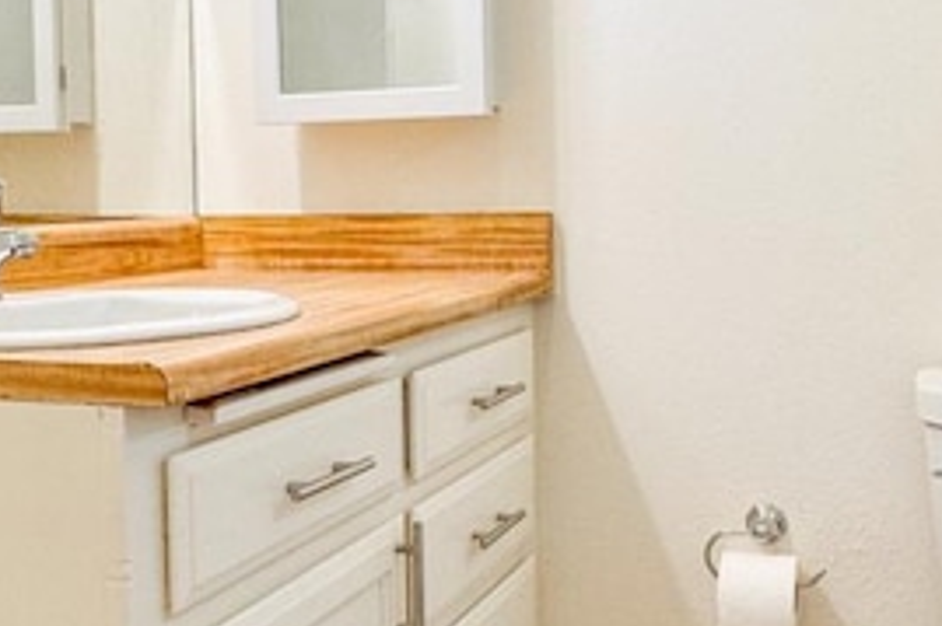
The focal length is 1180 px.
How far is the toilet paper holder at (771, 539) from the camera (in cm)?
161.6
